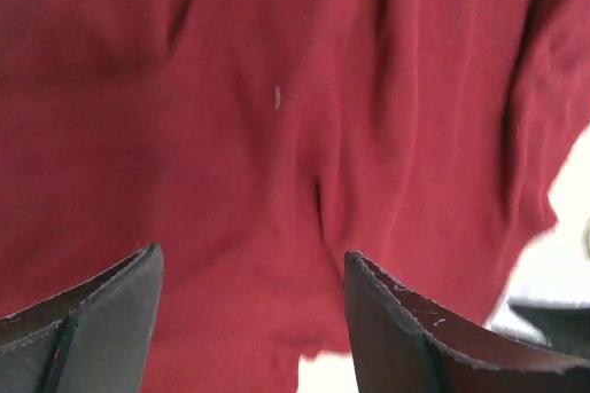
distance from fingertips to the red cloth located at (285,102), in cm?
Estimated at 11.4 cm.
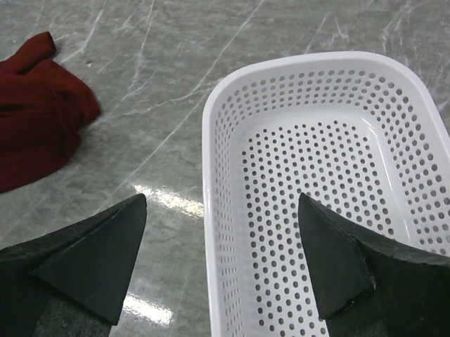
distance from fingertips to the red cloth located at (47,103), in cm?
Estimated at 37.6 cm.
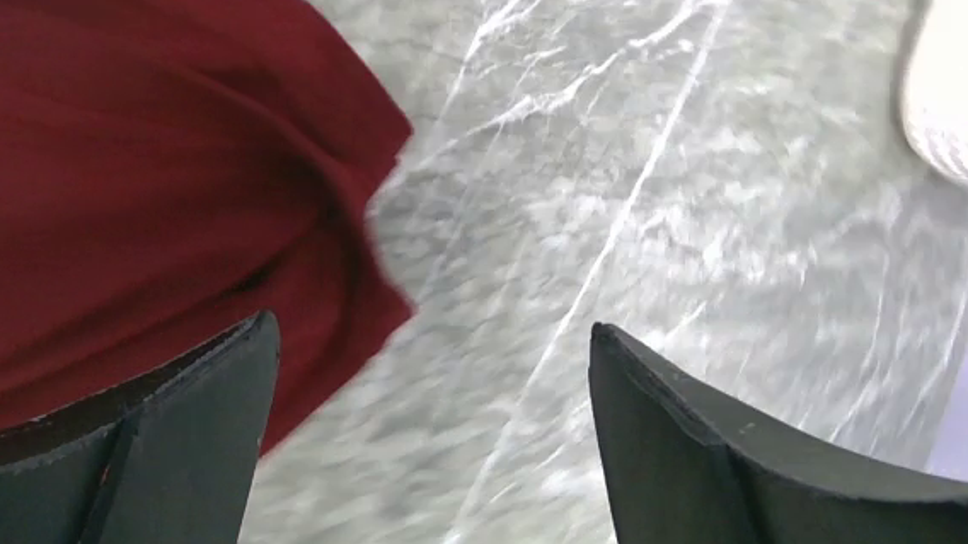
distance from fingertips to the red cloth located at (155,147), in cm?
Estimated at 8.1 cm.
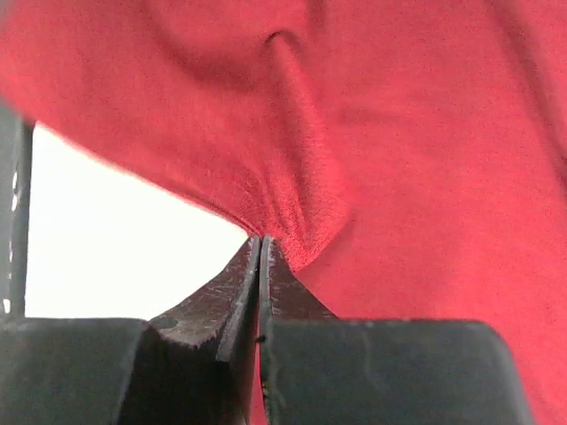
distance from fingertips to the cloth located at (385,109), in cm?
Estimated at 9.5 cm.
